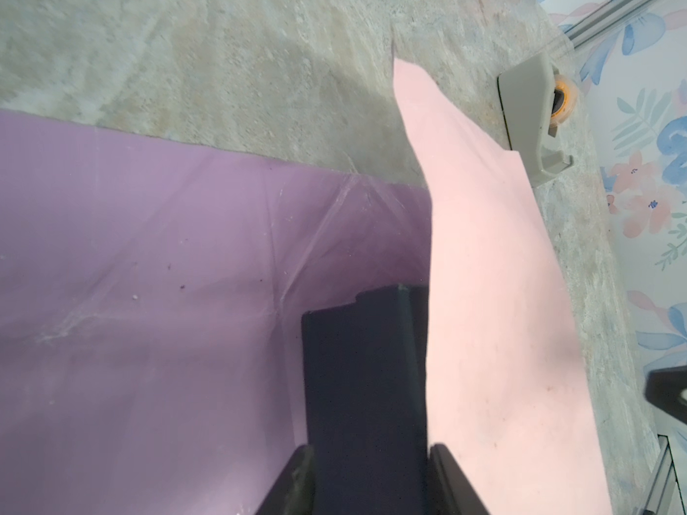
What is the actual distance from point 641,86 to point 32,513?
34.07 inches

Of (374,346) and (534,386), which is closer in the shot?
(374,346)

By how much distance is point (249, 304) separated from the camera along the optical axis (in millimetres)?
151

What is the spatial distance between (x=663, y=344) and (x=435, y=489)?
727mm

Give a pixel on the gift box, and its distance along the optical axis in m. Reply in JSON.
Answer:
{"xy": [364, 403], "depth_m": 0.112}

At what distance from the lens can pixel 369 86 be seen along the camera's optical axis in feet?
0.75

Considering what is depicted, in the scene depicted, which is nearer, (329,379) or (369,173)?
(329,379)

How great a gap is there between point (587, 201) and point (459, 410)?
53.3cm

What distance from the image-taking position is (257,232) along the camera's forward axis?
6.31 inches

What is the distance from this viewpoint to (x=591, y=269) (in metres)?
0.44

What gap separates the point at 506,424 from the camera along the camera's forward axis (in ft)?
0.39

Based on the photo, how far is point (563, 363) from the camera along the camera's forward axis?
0.519 ft

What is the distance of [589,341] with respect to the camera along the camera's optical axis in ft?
1.28

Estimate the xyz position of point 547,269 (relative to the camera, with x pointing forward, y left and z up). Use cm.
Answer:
(16.8, -11.1, -0.6)

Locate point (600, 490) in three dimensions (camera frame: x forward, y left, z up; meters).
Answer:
(0.153, -0.133, -0.113)

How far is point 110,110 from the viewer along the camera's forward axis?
5.36 inches

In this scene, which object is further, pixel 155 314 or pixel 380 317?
pixel 155 314

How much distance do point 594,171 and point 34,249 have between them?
0.70 m
